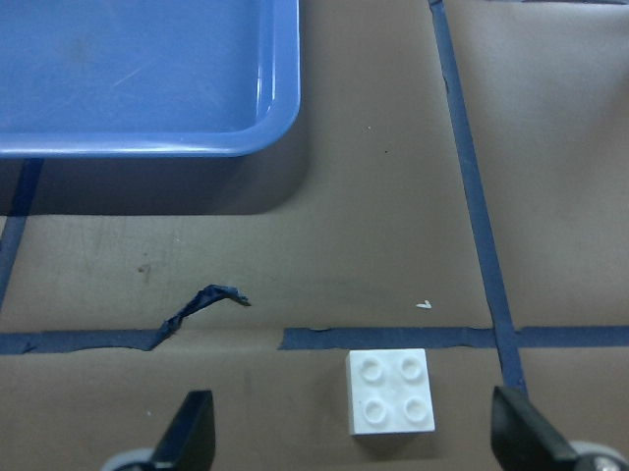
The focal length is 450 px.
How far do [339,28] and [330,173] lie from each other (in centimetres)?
11.6

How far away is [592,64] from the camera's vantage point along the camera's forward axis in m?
0.297

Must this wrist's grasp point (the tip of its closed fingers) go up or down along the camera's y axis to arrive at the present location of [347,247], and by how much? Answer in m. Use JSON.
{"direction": "up", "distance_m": 0.052}

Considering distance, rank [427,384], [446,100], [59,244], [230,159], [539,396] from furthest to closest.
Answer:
[446,100], [230,159], [59,244], [539,396], [427,384]

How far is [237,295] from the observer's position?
21.5cm

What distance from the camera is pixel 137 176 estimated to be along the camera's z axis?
9.55 inches

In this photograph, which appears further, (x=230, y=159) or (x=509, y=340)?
(x=230, y=159)

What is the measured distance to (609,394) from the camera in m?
0.203

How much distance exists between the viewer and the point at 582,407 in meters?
0.200

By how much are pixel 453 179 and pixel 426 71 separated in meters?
0.082

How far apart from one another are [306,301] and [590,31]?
27.6cm

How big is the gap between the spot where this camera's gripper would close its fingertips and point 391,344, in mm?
54

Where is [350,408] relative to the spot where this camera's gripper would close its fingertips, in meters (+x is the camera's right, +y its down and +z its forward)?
(0.001, 0.013, 0.028)

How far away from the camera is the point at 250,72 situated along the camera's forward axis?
27.8 cm

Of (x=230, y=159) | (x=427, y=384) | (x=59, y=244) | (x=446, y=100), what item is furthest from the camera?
(x=446, y=100)

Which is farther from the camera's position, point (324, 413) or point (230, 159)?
point (230, 159)

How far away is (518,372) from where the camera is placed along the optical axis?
0.205m

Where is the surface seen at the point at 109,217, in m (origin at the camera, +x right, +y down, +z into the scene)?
(-0.107, -0.008, 0.231)

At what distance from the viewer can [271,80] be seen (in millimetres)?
233

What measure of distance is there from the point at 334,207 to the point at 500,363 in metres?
0.110

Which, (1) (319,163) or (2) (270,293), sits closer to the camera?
(2) (270,293)

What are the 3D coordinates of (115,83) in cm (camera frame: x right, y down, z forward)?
(-12.2, -8.9, 27.0)

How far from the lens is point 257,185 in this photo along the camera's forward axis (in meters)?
0.243

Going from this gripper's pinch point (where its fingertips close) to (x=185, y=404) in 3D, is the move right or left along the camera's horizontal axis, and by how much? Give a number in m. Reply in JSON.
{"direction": "left", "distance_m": 0.051}

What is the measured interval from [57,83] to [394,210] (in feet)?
0.694

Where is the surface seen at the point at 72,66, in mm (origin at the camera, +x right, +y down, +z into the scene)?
(-151, -101, 275)

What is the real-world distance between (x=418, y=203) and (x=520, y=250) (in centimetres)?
5.7
